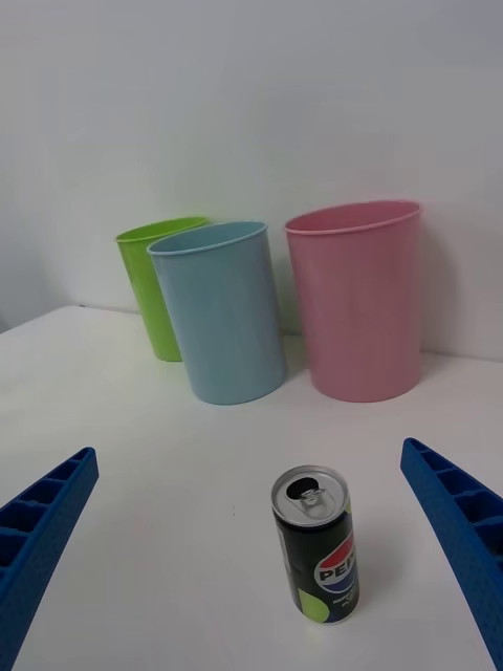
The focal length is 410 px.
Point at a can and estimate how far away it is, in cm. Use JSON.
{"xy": [316, 546], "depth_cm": 26.0}
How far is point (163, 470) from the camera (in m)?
0.474
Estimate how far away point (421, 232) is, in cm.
52.5
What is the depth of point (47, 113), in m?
0.862
